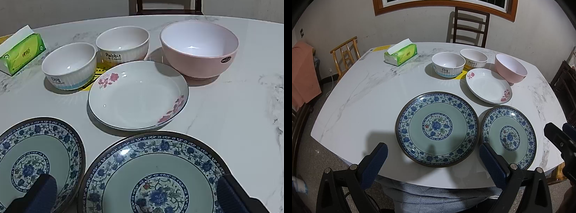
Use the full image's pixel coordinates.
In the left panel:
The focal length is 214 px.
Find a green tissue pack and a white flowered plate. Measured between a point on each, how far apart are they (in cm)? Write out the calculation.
Green tissue pack: at (19, 52), depth ≈ 49.2 cm
White flowered plate: at (137, 96), depth ≈ 38.5 cm
Offset across the image ≈ 33.8 cm
Depth offset = 49.2 - 38.5 = 10.7 cm
Total distance = sqrt(offset across the image^2 + depth offset^2) = sqrt(33.8^2 + 10.7^2) = 35.5 cm
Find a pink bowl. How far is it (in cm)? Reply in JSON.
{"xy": [199, 49], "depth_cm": 43.3}
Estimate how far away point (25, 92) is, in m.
0.444
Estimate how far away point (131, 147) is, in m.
0.299
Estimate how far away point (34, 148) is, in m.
0.326
